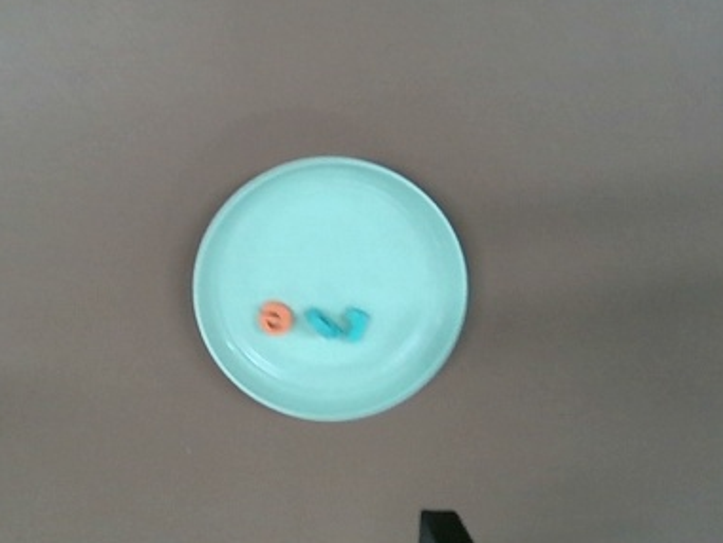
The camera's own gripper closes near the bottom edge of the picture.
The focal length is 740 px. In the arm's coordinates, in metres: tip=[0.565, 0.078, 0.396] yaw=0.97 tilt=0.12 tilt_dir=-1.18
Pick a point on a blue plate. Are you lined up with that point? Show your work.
Blue plate: at (333, 236)
Spot straight below the gripper: (272, 228)
Gap right in the image ≈ 0.045 m
Gap up in the image ≈ -0.007 m
Image right, in the arm's axes = (cos(yaw), sin(yaw)) = (cos(0.97), sin(0.97)) = (0.565, 0.825)
Image up, in the arm's axes = (-sin(yaw), cos(yaw)) = (-0.825, 0.565)
Move = gap right · image right + gap up · image up = 0.045 · (0.565, 0.825) + (-0.007) · (-0.825, 0.565) = (0.031, 0.033) m
New position = tip + move = (0.565, 0.078) + (0.031, 0.033) = (0.596, 0.111) m
Distance to move = √(0.031² + 0.033²) = 0.045 m
Lined up (within 0.02 m)? 0.045 ≥ 0.02, so no
